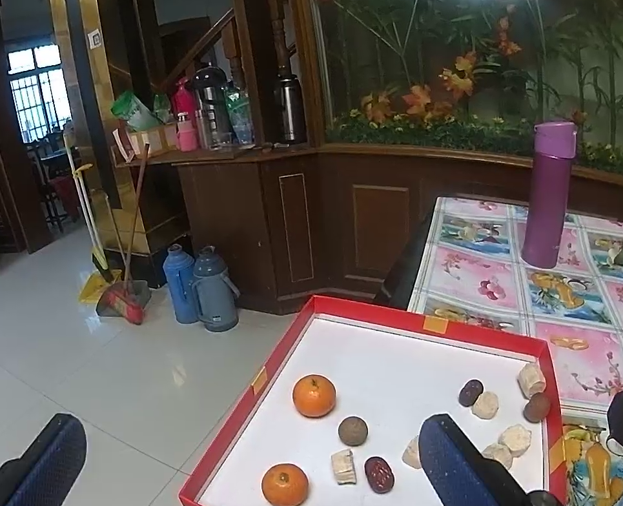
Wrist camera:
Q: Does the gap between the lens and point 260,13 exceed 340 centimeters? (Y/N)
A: N
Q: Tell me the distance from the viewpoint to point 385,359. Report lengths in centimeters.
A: 37.8 centimeters
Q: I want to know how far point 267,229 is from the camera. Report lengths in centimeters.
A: 165.6 centimeters
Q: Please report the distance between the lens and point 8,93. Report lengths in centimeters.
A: 255.1 centimeters
